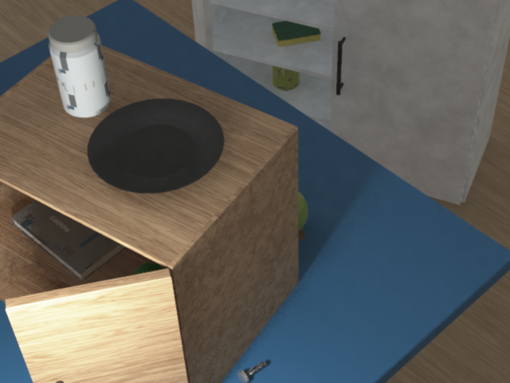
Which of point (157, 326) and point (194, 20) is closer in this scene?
point (157, 326)

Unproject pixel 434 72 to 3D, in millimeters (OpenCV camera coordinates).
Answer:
(425, -282, 2240)

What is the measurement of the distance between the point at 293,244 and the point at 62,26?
17.32 inches

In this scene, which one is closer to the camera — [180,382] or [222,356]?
[180,382]

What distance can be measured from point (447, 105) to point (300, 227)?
967mm

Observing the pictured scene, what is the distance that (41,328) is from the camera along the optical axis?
1051 mm

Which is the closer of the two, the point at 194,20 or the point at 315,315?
the point at 315,315

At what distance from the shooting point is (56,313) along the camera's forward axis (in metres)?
1.04

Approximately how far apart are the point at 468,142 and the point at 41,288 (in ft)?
4.21

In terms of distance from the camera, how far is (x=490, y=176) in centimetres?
258.2

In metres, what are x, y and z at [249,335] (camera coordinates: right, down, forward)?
(-0.007, 0.202, 1.331)

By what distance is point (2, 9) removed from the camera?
3.19 metres

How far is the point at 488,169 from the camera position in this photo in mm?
2600

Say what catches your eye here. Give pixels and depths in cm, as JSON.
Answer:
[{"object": "bolt", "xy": [249, 373], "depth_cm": 130.2}, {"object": "plate", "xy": [155, 146], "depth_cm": 117.3}]

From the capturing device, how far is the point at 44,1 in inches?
126.58

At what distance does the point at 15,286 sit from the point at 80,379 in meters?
0.34

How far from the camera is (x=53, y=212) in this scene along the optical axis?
1.30 meters

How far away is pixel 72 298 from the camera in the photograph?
3.364 ft
